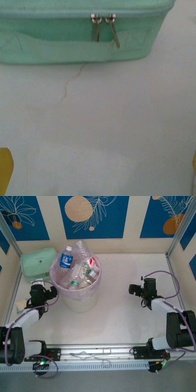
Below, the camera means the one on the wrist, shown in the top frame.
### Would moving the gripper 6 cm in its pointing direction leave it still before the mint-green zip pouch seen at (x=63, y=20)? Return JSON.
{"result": true}

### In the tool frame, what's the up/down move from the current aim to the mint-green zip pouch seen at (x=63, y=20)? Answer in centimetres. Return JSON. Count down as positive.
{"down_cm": -5.4}

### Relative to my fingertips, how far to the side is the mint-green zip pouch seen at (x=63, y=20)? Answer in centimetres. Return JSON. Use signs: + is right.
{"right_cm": -4.1}

